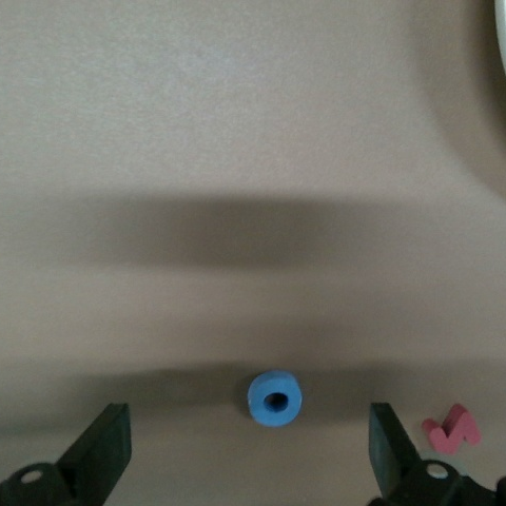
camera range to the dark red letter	21 centimetres.
